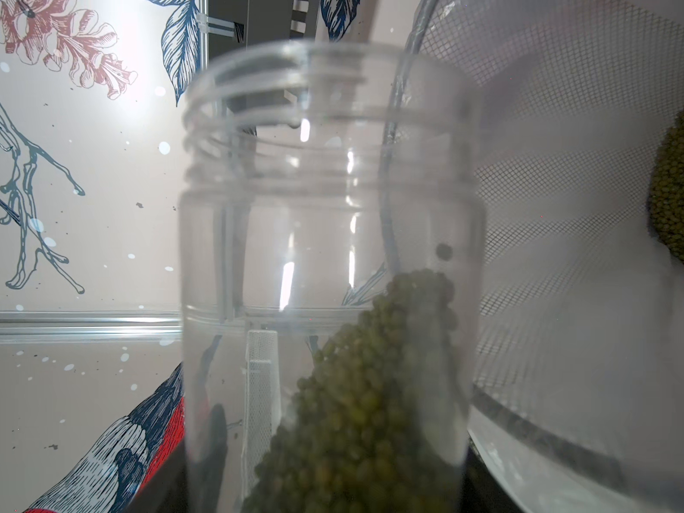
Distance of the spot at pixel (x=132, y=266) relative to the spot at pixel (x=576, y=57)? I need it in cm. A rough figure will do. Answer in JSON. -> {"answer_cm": 61}
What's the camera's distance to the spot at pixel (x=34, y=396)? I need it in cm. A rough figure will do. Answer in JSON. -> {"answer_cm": 41}
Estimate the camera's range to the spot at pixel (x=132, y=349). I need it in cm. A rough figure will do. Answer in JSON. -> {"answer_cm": 51}
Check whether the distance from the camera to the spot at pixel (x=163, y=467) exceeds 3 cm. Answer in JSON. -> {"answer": true}
